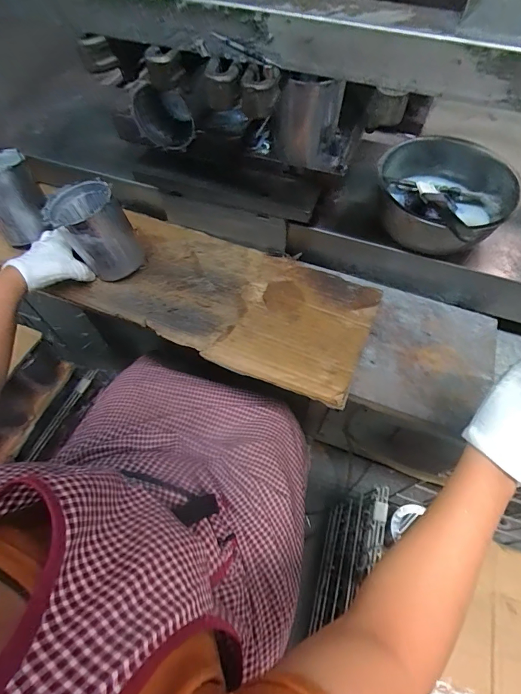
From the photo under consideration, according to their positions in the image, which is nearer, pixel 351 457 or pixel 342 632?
pixel 342 632

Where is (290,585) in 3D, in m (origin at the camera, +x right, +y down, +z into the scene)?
(0.039, 0.311, 0.487)

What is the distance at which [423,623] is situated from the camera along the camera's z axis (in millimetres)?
303

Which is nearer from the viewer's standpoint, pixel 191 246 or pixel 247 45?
pixel 247 45

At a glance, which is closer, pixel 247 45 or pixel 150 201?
pixel 247 45

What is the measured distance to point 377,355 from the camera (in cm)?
51.9

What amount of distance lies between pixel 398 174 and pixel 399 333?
9.70 inches

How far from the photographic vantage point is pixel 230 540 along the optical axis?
449mm

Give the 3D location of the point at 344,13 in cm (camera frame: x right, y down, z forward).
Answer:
(6.5, -25.7, 28.8)

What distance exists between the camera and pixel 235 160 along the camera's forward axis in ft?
1.803

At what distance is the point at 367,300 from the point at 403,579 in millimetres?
362

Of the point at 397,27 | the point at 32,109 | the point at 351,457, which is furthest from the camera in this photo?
the point at 351,457

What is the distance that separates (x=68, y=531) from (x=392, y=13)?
1.455 feet

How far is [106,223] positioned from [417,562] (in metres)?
0.534

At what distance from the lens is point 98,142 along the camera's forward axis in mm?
680

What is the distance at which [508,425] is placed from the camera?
35.0cm

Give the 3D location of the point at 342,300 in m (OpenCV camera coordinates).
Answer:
(0.123, -0.070, 0.559)

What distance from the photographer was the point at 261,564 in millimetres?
474

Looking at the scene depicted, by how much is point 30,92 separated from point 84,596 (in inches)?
31.72

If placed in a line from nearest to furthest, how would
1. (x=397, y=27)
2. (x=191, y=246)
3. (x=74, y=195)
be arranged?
(x=397, y=27) < (x=74, y=195) < (x=191, y=246)

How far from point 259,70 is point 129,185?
371mm

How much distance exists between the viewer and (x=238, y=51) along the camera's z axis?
328 millimetres

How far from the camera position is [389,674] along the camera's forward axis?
27.8 centimetres
